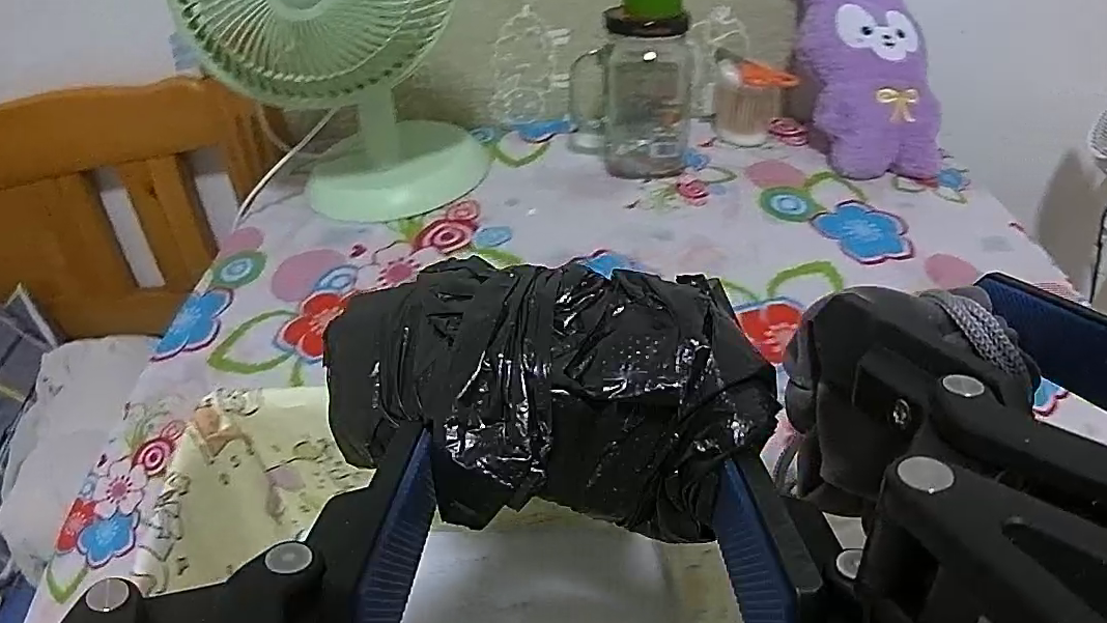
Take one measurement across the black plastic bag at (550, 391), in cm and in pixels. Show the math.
Actual span ≈ 4.3 cm
Edge pixels: (543, 496), (559, 269)
Span in pixels = √((559 - 543)² + (496 - 269)²) = 228 px
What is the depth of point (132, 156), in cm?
61.4
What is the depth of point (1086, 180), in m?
0.713
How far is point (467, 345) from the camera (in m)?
0.116
